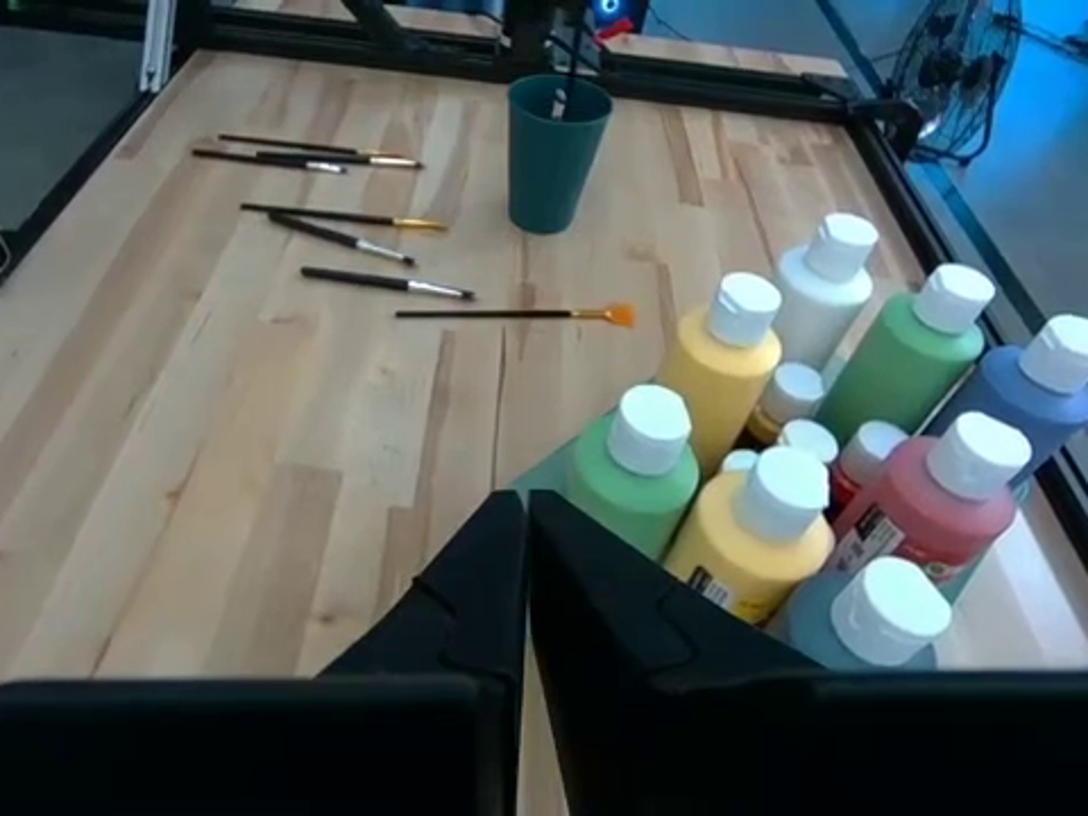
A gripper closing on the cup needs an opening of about 6.8 centimetres.
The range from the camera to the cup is 56.6 centimetres.
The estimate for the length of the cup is 12.2 centimetres.
